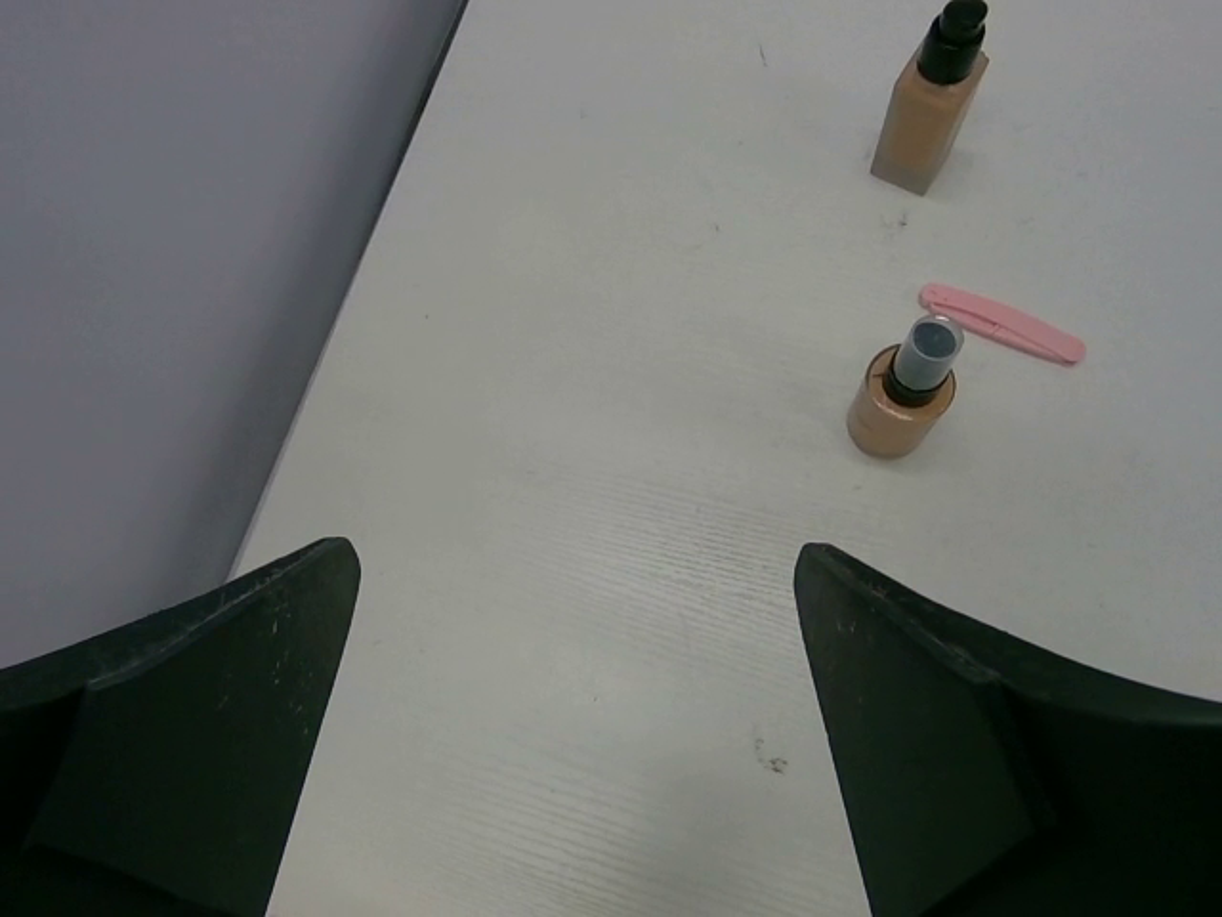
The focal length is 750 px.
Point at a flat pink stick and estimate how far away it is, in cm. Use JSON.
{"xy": [1001, 325], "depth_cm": 35.5}
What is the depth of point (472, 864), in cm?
32.9
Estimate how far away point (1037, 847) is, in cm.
6.8
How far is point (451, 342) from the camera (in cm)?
40.3
